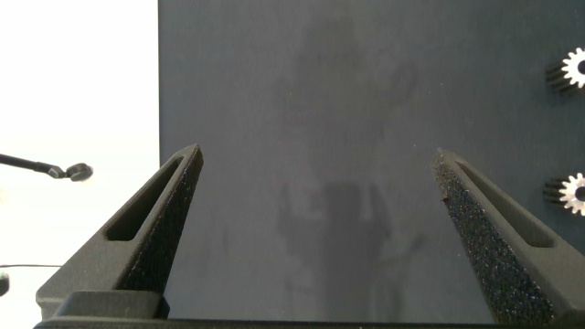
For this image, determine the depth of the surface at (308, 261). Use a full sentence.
The camera is separated from the surface at (308, 261) by 0.36 m.
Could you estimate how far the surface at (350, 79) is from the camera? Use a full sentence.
The picture puts the surface at (350, 79) at a depth of 0.36 m.
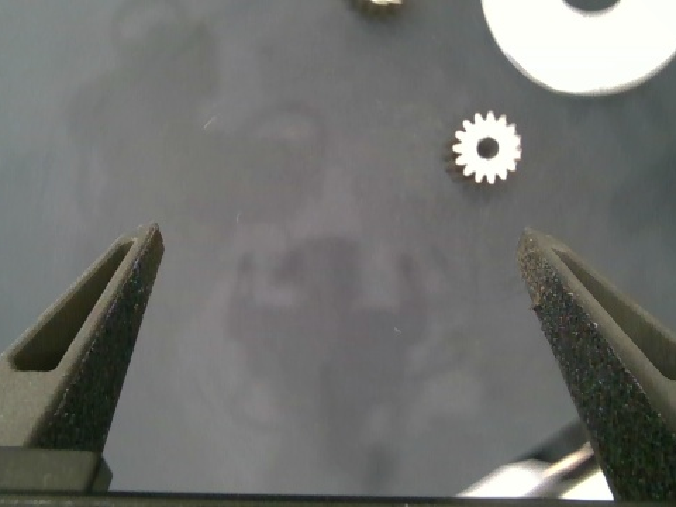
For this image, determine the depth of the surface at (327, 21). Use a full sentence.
The camera is separated from the surface at (327, 21) by 0.30 m.
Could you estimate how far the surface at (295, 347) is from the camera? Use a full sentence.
The picture puts the surface at (295, 347) at a depth of 0.31 m.
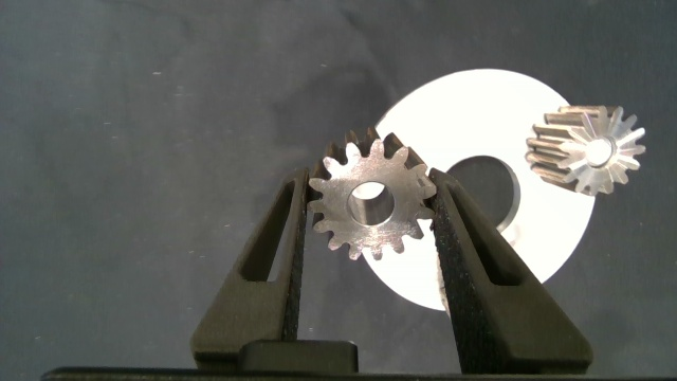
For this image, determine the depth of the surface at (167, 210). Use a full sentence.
The camera is separated from the surface at (167, 210) by 0.19 m.
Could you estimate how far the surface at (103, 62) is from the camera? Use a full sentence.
The picture puts the surface at (103, 62) at a depth of 0.17 m.
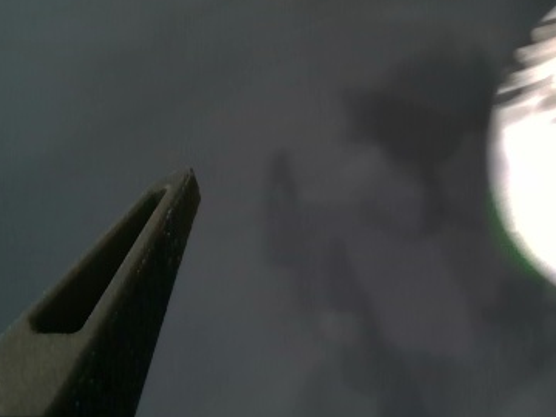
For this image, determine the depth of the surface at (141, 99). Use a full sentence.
The camera is separated from the surface at (141, 99) by 0.22 m.
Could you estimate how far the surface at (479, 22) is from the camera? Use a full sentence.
The picture puts the surface at (479, 22) at a depth of 0.18 m.
